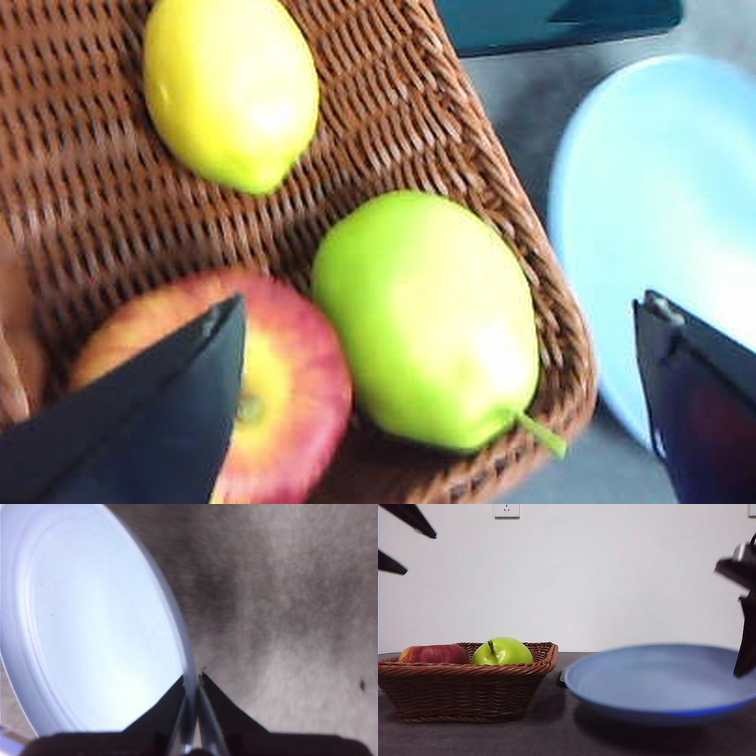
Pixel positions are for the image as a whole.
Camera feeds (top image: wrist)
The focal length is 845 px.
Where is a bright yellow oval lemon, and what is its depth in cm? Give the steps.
Position in the image: (228, 81)
Edge pixels: (144, 83), (318, 83)
Apparent size = 318 − 144 = 174 px
Real size ≈ 5.7 cm
Distance = focal length × real size / apparent size = 845 × 5.7 / 174 = 27.7 cm
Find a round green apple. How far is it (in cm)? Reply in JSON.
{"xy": [430, 320], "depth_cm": 25.5}
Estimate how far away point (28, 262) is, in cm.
26.7
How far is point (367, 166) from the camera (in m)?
0.344
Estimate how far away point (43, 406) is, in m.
0.227
